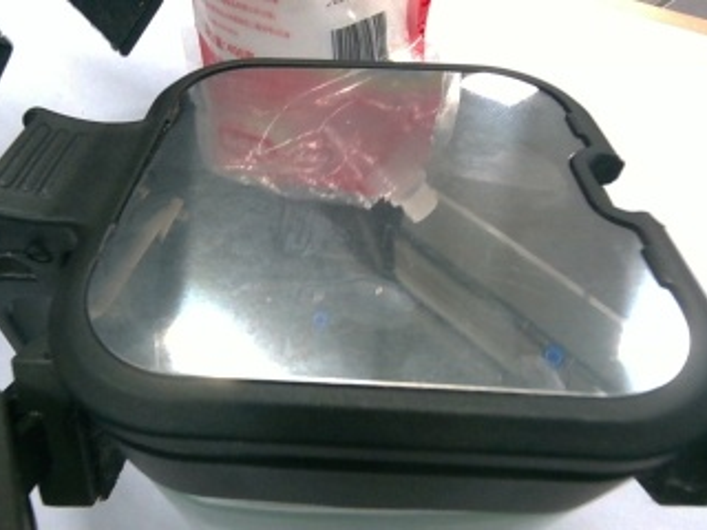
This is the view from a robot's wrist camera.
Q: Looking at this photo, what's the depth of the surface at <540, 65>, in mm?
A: ~264mm
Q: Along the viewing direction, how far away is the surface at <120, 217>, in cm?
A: ~7.9cm
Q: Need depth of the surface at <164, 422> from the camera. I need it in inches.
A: ~2.4in
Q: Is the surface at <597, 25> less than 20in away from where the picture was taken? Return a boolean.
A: true
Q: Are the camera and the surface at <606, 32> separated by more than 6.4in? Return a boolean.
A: true
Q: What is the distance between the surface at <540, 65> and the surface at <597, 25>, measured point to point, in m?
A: ~0.065m
